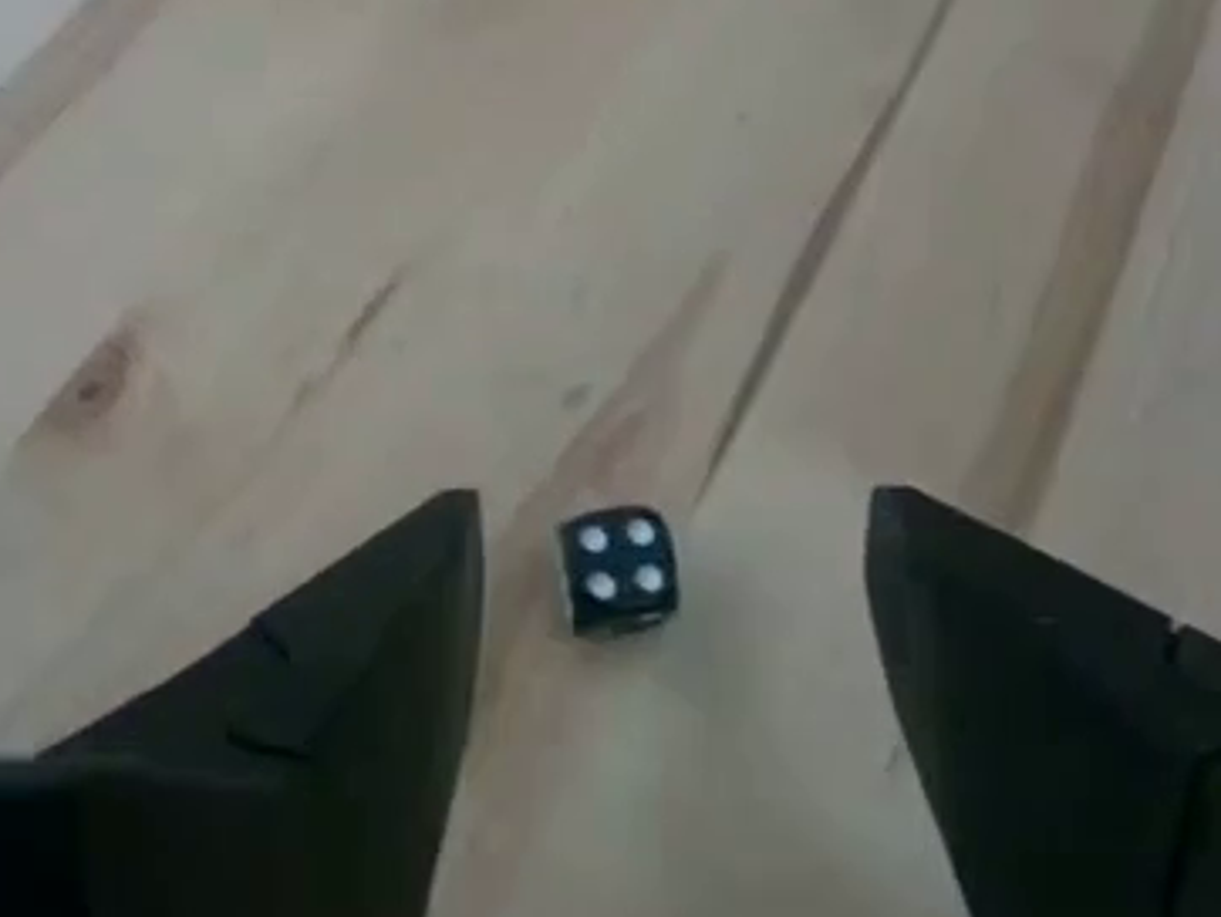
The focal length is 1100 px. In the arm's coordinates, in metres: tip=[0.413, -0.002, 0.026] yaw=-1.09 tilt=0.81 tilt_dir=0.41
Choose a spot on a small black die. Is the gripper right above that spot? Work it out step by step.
Small black die: at (625, 574)
Where the gripper would land: (641, 603)
Offset right in the picture ~ -0.001 m
Offset up in the picture ~ 0.004 m
Picture right, in the arm's axes = (cos(yaw), sin(yaw)) = (cos(-1.09), sin(-1.09)) = (0.462, -0.887)
Picture up, in the arm's axes = (-sin(yaw), cos(yaw)) = (0.887, 0.462)
Move = offset right * picture right + offset up * picture up = -0.001 * (0.462, -0.887) + 0.004 * (0.887, 0.462) = (0.003, 0.003) m
Target = tip + move = (0.413, -0.002) + (0.003, 0.003) = (0.416, 0.001) m
Length of the move = sqrt(0.003**2 + 0.003**2) = 0.004 m
Lined up (within 0.02 m)? 0.004 < 0.02, so yes
